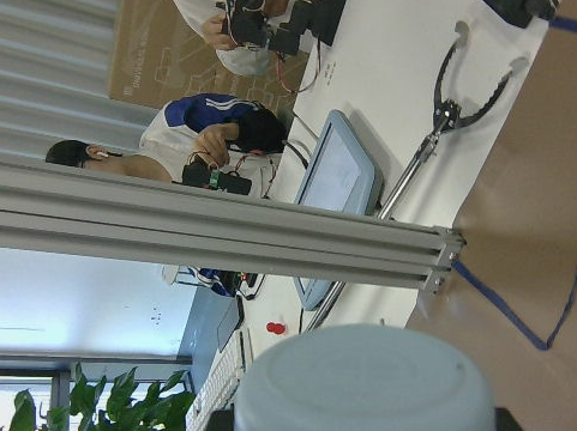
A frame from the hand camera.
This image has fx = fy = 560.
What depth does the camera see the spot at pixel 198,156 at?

Approximately 126.8 cm.

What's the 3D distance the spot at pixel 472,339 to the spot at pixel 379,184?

Approximately 34.5 cm.

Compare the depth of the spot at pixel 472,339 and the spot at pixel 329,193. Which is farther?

The spot at pixel 329,193.

